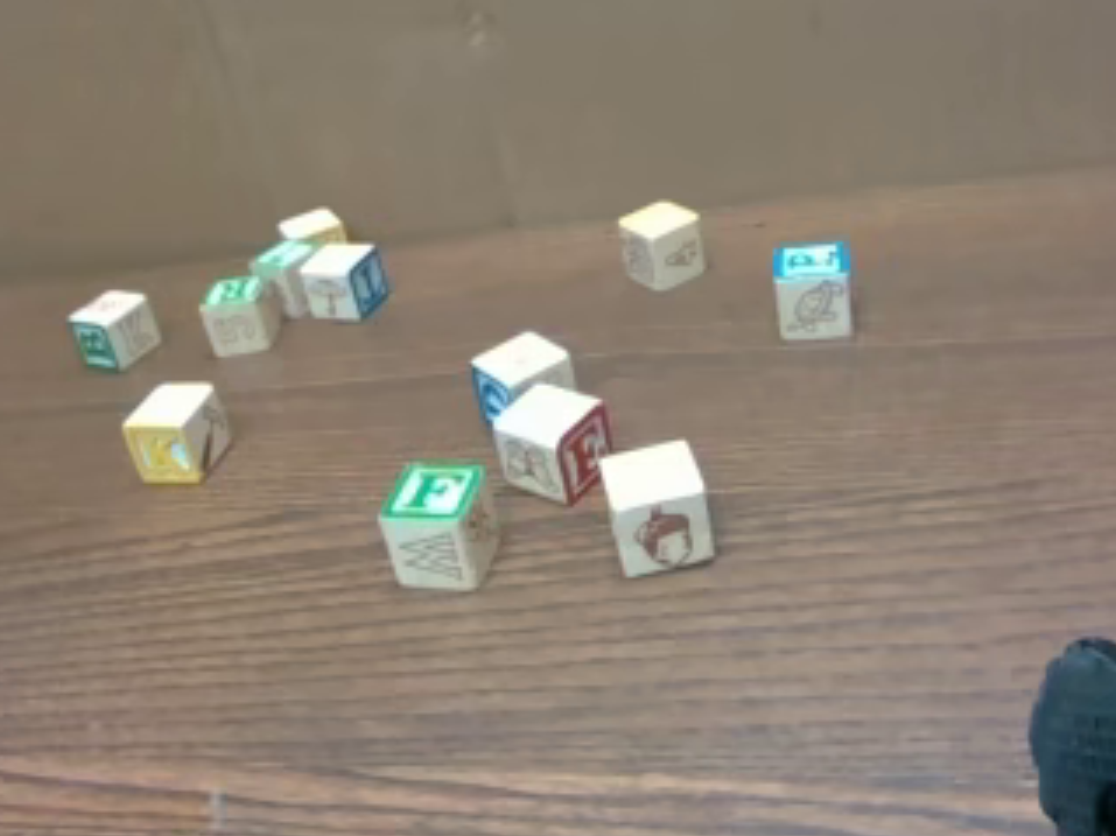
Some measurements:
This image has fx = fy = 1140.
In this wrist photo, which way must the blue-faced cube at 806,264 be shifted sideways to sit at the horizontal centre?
left
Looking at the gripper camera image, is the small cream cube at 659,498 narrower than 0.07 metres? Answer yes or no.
Yes.
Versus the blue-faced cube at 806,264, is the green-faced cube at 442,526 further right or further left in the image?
left
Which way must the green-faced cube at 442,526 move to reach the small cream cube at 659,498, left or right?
right
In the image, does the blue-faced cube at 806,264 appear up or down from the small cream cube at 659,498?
up
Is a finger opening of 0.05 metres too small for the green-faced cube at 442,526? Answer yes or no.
No.
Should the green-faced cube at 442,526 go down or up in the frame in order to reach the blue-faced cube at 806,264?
up
